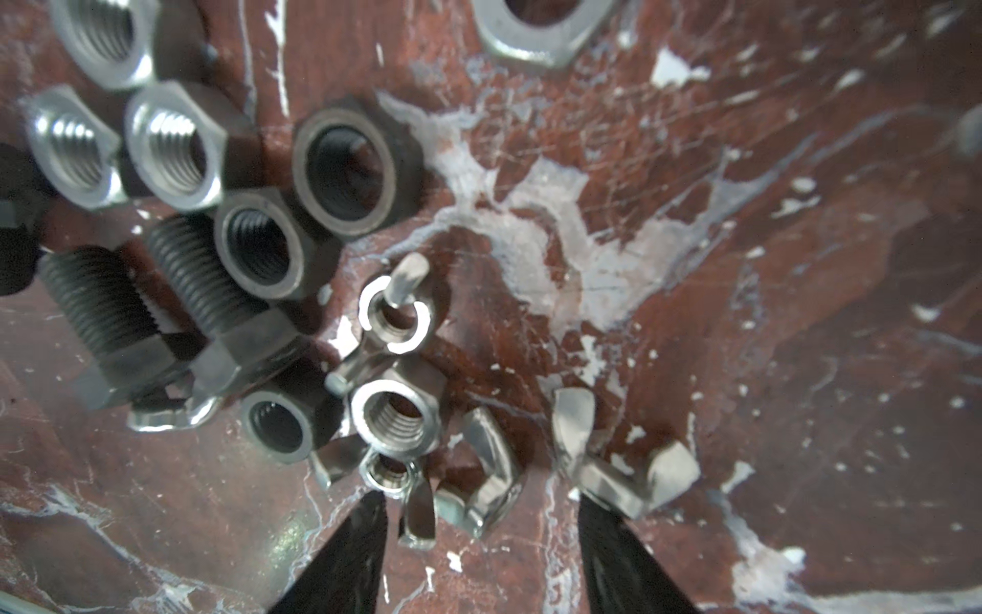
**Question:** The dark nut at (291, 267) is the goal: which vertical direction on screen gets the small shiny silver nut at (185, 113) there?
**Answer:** down

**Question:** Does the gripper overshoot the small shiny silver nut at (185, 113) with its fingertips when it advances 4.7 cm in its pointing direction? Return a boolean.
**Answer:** true

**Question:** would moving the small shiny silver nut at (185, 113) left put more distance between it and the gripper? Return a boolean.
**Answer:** true

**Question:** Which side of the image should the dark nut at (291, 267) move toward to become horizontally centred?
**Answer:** right

